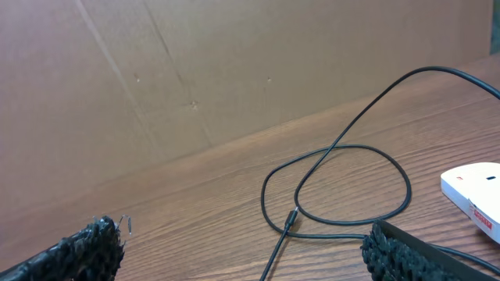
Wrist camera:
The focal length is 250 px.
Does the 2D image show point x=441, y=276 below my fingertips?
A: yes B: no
A
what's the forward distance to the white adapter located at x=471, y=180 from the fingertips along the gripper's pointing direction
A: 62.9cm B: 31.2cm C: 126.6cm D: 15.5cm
D
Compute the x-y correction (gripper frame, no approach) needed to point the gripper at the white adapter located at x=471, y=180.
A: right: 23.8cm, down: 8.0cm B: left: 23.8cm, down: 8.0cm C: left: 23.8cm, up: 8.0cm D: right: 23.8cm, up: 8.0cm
A
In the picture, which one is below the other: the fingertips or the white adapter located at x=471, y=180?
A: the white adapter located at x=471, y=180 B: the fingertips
B
